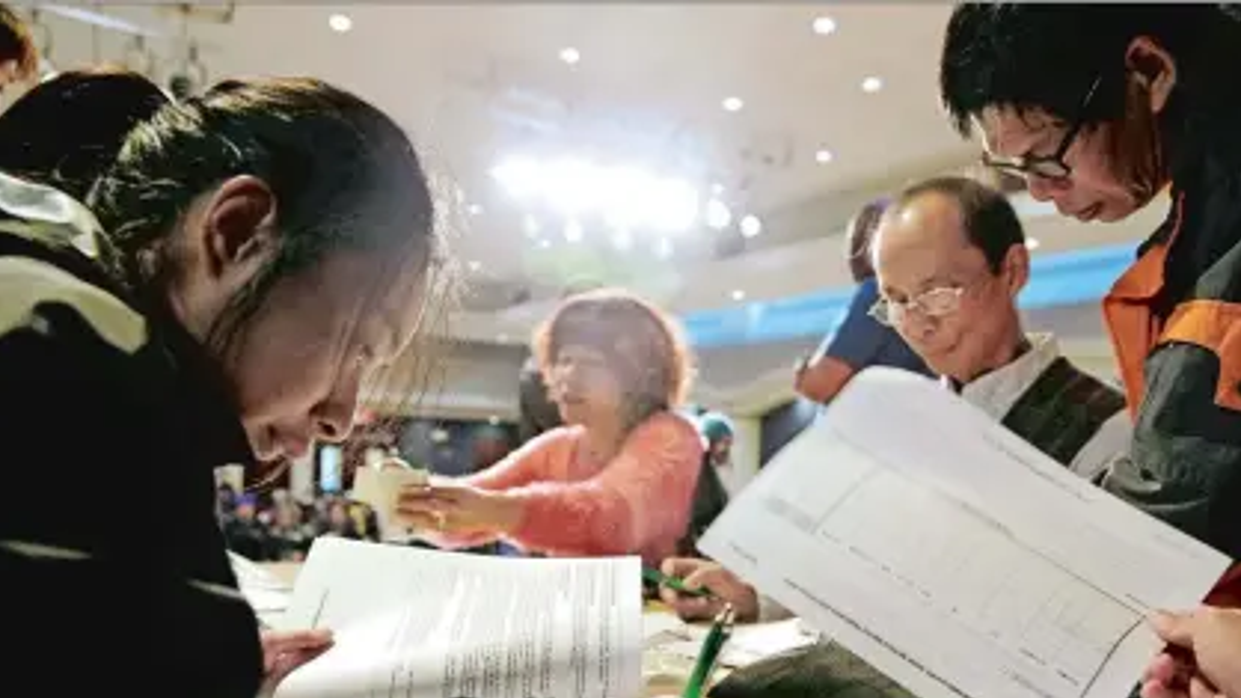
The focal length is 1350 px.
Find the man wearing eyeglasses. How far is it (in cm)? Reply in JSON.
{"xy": [984, 322], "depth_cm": 162.6}
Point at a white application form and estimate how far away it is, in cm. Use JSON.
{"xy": [963, 559], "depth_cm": 86.7}
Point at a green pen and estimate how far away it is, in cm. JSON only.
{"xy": [708, 657], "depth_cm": 105.7}
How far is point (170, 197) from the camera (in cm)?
89.3
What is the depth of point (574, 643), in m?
0.99
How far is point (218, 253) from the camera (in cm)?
86.2
